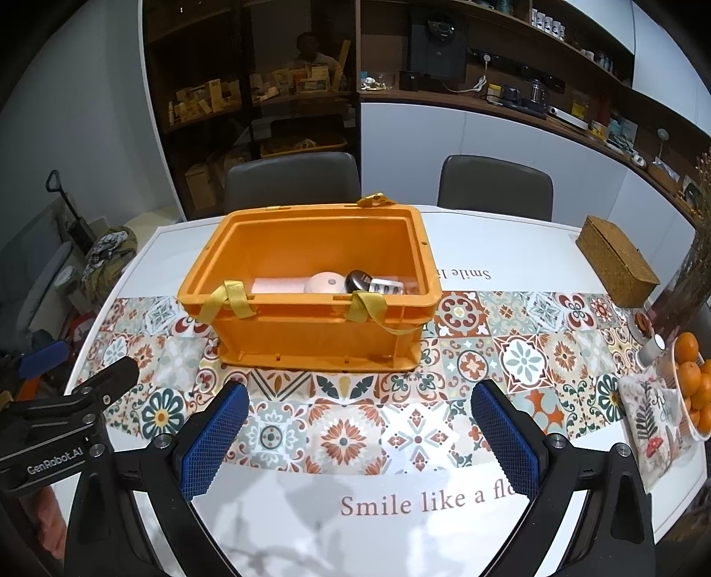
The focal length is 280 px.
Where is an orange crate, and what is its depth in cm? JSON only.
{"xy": [300, 329], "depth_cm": 31.0}
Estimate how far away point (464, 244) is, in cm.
55.9
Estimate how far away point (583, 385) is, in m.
0.33
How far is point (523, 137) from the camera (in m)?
0.82
